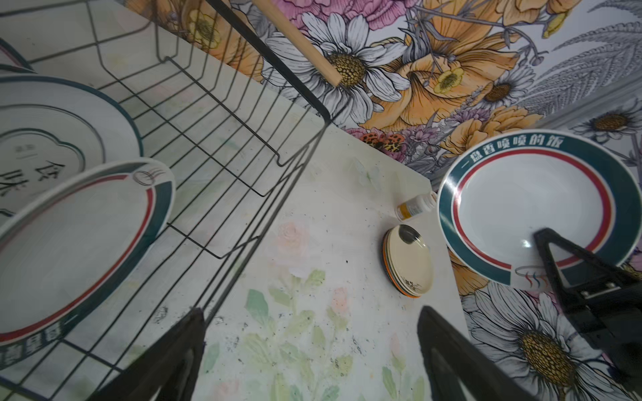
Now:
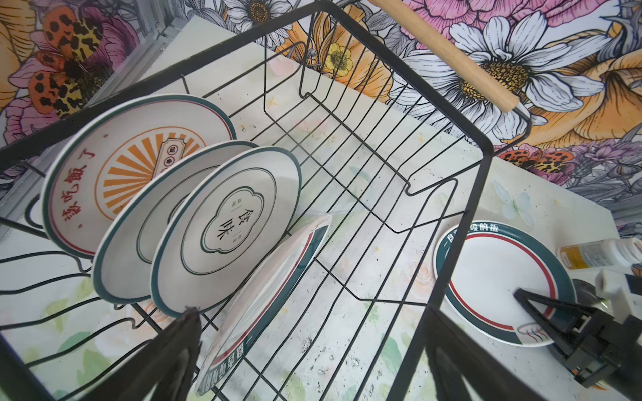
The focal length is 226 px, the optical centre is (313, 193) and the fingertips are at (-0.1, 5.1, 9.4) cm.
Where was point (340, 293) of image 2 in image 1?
[198, 255]
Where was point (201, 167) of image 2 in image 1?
out of view
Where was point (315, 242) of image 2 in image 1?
[161, 204]
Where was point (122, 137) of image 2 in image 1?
out of view
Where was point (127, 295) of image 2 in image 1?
out of view
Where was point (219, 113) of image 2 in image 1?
[0, 43]
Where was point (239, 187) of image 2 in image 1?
[25, 129]
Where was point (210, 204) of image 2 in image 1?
out of view
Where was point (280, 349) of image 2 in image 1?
[116, 321]
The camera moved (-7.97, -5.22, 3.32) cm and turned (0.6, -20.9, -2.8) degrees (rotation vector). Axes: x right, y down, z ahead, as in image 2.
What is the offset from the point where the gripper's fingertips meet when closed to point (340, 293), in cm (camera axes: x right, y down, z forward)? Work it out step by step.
Match in image 1: (198, 255)
Lens distortion: small
Corrected for the turn = (198, 255) rotated by (-0.6, 20.9, 2.8) degrees = (286, 248)
Disparity in x = 286 − 340 = -54 px
Pixels from centre = 286 − 313 = -27 px
Depth = (focal length × move right − pixels from centre × move ahead) / disparity = (226 × (-7.97) − (-27) × 3.32) / (-54) = (-1801.22 − (-89.64)) / (-54) = -1711.58 / (-54) = 31.7 cm
Right of the camera ≈ 3.8 cm
Down from the camera ≈ 13.2 cm
Offset = (right, down, depth) − fingertips = (3.8, 13.2, 31.7) − (-0.1, 5.1, 9.4) = (3.9, 8.1, 22.3) cm
Would the fingertips close on that exact spot? no
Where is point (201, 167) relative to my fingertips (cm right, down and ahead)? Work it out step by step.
Match in image 1: out of view, so can't triangulate
Depth ≈ 17.9 cm
Right of the camera ≈ -8.8 cm
Down from the camera ≈ -1.9 cm
Offset = (right, down, depth) − fingertips = (-8.8, -1.9, 17.9) − (-0.1, 5.1, 9.4) = (-8.7, -7.0, 8.5) cm
Would the fingertips close on that exact spot? no
